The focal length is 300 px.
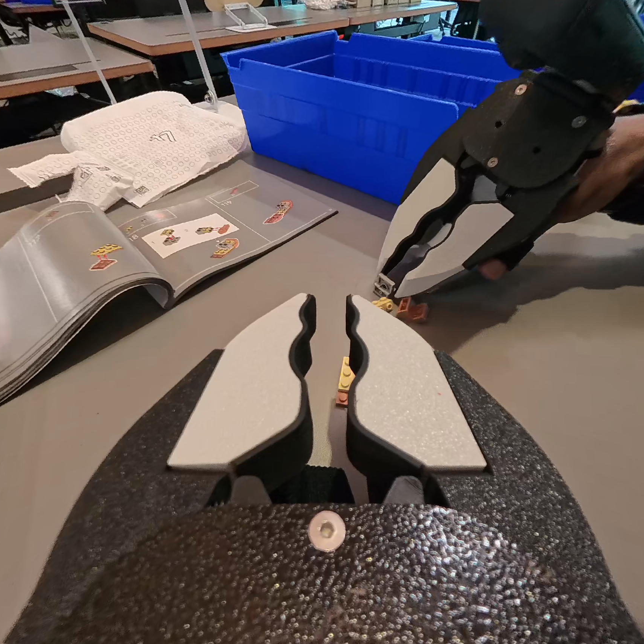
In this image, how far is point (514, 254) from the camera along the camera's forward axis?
0.656 feet

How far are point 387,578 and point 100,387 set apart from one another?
21.4 cm

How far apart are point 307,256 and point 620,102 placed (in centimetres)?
21.9

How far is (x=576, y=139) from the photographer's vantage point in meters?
0.16

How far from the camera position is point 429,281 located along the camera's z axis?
0.21 m

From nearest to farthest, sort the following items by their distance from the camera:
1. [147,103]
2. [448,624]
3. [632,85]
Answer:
[448,624] < [632,85] < [147,103]

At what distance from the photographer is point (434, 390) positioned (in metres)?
0.08

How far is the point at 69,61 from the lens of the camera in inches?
51.69

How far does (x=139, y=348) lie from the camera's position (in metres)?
0.21

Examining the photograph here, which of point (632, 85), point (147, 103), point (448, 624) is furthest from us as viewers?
point (147, 103)

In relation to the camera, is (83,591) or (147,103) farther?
(147,103)

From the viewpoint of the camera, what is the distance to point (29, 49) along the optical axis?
1495mm

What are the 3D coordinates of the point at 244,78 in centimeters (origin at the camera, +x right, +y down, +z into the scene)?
(-8.5, -27.2, 34.4)

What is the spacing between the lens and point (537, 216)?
17.1 centimetres

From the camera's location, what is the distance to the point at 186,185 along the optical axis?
1.200 ft

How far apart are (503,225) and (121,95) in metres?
1.80

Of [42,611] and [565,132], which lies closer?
[42,611]

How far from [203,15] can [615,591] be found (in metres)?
2.65

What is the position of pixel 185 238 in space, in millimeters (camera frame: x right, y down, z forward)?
(-123, -76, 280)

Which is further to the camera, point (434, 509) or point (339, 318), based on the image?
point (339, 318)

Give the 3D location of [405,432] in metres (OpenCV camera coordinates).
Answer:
(0.019, 0.025, 0.068)

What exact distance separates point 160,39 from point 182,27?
33.1 centimetres

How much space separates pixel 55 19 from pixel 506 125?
427.0 cm
